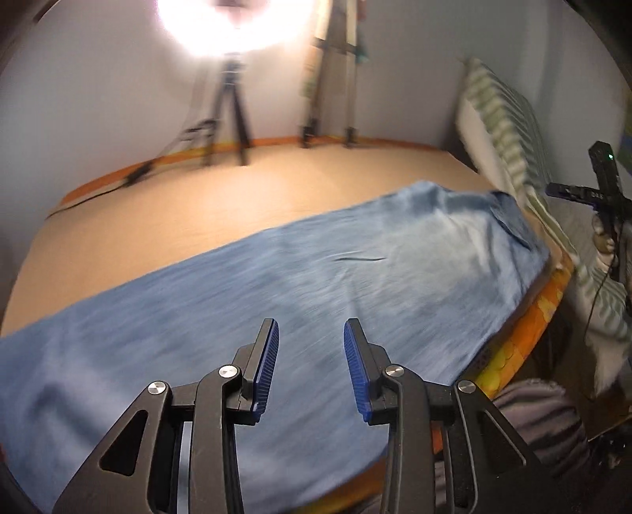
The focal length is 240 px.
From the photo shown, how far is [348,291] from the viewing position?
22.0 cm

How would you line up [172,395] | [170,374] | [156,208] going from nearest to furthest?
[172,395] → [170,374] → [156,208]

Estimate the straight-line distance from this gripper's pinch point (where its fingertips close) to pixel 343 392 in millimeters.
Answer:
68

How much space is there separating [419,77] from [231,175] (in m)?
0.65

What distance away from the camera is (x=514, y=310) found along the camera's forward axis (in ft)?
0.72

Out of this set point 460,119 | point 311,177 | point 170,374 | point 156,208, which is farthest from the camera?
point 460,119

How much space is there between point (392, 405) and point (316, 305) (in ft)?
0.48

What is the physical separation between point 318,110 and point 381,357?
0.60 meters

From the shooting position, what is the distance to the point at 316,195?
349mm

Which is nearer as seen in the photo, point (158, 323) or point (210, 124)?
point (158, 323)

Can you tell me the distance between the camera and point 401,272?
0.25m

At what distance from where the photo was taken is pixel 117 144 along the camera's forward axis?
0.38 meters

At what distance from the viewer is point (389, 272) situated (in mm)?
244

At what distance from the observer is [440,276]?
0.815 ft

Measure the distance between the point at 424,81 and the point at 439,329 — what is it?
0.76 meters

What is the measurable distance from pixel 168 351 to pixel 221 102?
0.40 metres

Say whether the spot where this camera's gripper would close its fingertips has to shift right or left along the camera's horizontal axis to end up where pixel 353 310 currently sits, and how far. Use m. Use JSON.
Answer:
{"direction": "right", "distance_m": 0.036}

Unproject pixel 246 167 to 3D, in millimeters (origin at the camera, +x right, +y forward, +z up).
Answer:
(-118, 402, 168)

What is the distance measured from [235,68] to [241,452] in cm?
49.8

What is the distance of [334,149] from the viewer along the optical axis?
516mm

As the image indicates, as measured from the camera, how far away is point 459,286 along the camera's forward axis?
0.24 m

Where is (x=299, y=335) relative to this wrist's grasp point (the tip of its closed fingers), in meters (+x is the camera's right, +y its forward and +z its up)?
(-0.010, 0.057, -0.023)

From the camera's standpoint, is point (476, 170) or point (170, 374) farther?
point (476, 170)

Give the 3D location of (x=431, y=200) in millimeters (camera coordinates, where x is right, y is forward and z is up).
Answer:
(186, 341, 96)

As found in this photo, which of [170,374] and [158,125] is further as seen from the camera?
[158,125]

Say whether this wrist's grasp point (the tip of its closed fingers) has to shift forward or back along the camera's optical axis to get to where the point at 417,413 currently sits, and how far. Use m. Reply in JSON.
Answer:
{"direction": "back", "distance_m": 0.074}

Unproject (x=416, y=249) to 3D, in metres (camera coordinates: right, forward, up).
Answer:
(0.124, 0.274, 0.014)
